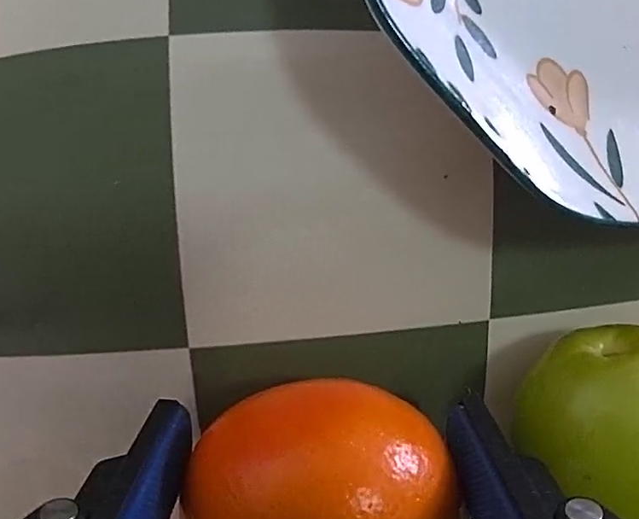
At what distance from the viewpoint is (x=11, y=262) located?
0.12 metres

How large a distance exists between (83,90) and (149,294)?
0.186 ft

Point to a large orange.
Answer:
(318, 503)

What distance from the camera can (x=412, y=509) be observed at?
93 mm

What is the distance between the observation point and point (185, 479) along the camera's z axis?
0.333ft

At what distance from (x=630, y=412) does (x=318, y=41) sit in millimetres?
127

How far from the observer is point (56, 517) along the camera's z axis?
0.07 metres

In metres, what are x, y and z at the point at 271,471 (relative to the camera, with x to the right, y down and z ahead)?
(-0.009, 0.040, 0.092)

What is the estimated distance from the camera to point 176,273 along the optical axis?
0.442 ft

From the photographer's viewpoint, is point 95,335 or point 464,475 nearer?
point 464,475

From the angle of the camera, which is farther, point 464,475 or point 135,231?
point 135,231

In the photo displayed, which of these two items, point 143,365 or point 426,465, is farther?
point 143,365

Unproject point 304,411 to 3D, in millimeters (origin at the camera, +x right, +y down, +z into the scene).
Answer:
(-3, 30, 100)

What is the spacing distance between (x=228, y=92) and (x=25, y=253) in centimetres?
6.9

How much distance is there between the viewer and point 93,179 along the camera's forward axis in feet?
0.41

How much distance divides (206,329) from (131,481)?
2.36 inches

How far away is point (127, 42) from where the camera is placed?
0.12 metres

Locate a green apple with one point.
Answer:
(611, 422)

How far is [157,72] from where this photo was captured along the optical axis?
122 millimetres
